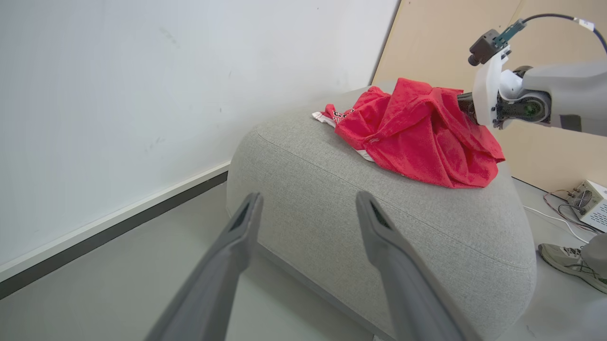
Who's closer to the camera, the clothing located at column 417, row 137 or the spot at column 51, row 259? Answer in a sentence.
The clothing located at column 417, row 137 and the spot at column 51, row 259 differ in depth, and the closer of them is the clothing located at column 417, row 137.

Estimate how far from the lens the seat located at column 426, row 222 is. Use cm. Answer in a sentence.
Seen from the camera, the seat located at column 426, row 222 lies at a depth of 32.9 cm.

What's the depth to the spot at column 311, row 43? Use cm. Answer in a sentence.
The estimated depth of the spot at column 311, row 43 from the camera is 86.0 cm.

Depth estimate for the spot at column 123, row 143, please. Use cm. Answer in a sentence.
The estimated depth of the spot at column 123, row 143 from the camera is 46.7 cm.

How far off is the clothing located at column 417, row 137 from the seat located at column 426, row 222? Use cm. Answer in a sentence.
Going straight from the seat located at column 426, row 222 to the clothing located at column 417, row 137 covers 12.9 cm.

what depth is the spot at column 237, row 165 at
Use cm. Answer in a sentence.
Seen from the camera, the spot at column 237, row 165 lies at a depth of 45.6 cm.

Based on this photo, what's the distance between the spot at column 487, row 292 and the spot at column 258, row 44? Use cm. Answer in a sentence.
The estimated distance from the spot at column 258, row 44 to the spot at column 487, row 292 is 73.4 cm.

